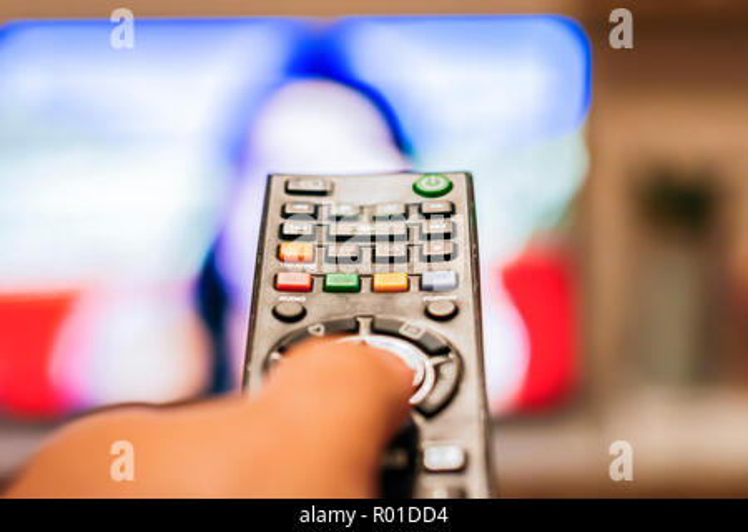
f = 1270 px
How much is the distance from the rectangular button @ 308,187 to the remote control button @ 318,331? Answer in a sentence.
The remote control button @ 318,331 lies at a distance from the rectangular button @ 308,187 of about 4.7 cm.
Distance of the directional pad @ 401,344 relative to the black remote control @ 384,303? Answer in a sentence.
The actual distance between the black remote control @ 384,303 and the directional pad @ 401,344 is close to 1.5 cm.
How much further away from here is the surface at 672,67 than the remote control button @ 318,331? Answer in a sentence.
Taking the remote control button @ 318,331 as the reference, the surface at 672,67 is farther away by 10.5 cm.
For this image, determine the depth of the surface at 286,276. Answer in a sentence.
Seen from the camera, the surface at 286,276 lies at a depth of 27.6 cm.
